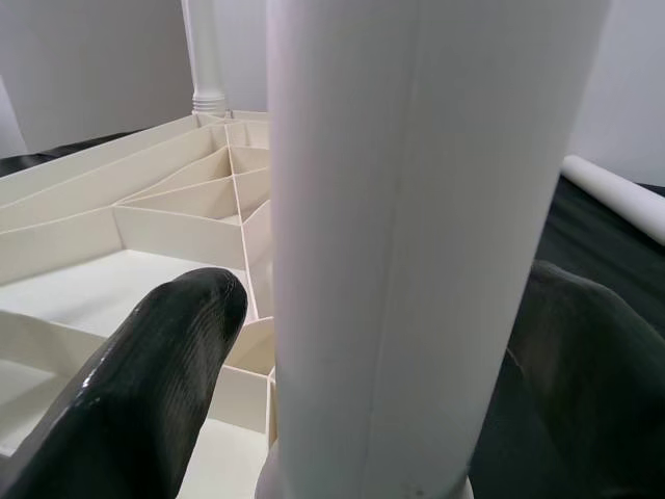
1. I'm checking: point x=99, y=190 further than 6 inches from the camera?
Yes.
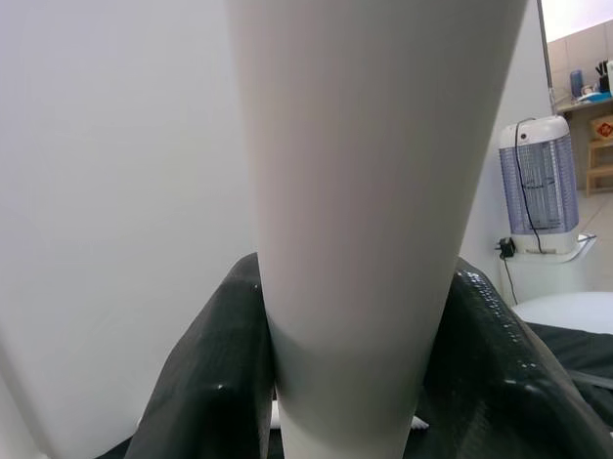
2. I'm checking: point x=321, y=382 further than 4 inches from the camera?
No.
